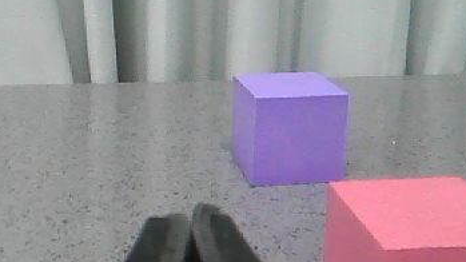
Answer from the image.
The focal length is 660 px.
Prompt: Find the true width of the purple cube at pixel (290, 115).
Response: 77 millimeters

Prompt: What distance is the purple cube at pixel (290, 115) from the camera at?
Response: 411 millimeters

